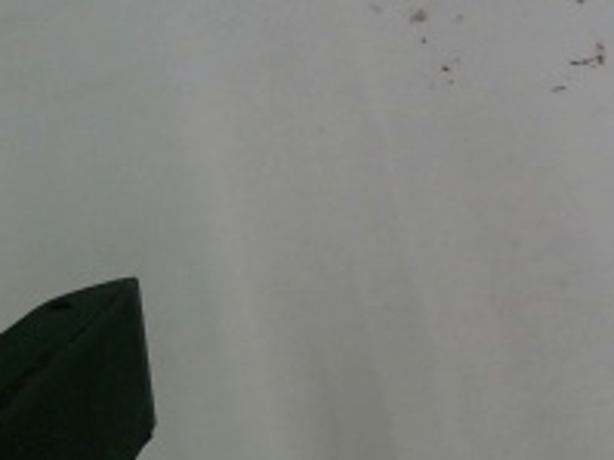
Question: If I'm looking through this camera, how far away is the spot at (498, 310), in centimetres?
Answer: It's about 21.2 centimetres away.

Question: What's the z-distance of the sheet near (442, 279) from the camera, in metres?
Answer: That's 0.216 metres.

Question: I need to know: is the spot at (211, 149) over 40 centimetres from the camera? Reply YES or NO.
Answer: NO

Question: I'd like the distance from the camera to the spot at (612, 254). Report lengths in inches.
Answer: Depth: 8.5 inches.

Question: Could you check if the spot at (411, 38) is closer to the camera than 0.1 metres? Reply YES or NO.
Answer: NO

